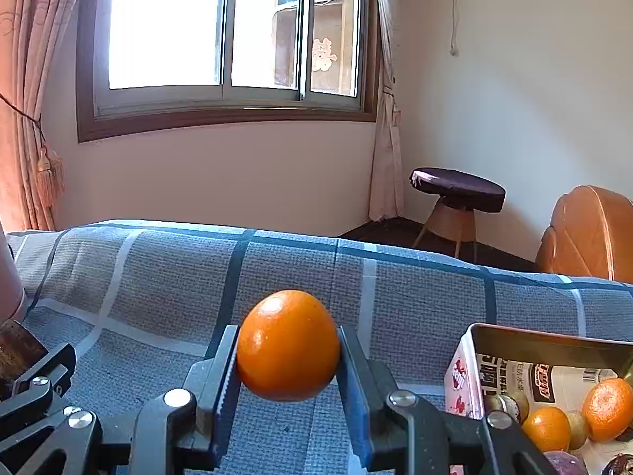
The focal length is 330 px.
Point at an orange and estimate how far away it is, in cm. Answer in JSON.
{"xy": [287, 356], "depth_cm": 9.3}
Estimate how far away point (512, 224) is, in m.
1.96
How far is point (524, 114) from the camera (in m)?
1.65
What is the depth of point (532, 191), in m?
1.79
